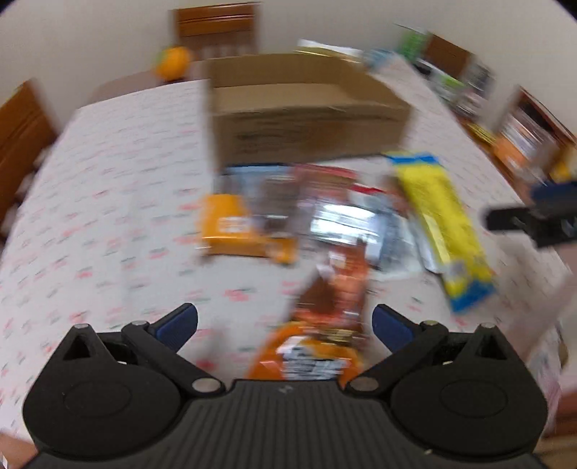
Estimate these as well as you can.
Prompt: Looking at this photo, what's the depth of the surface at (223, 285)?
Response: about 8.4 inches

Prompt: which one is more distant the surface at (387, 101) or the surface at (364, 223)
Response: the surface at (387, 101)

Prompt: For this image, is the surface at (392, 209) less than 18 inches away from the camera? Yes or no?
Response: yes

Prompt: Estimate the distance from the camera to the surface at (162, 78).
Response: about 18.3 inches

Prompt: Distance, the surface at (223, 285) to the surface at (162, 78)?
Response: about 20.4 inches

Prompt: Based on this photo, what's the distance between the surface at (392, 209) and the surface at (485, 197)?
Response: about 8.4 inches

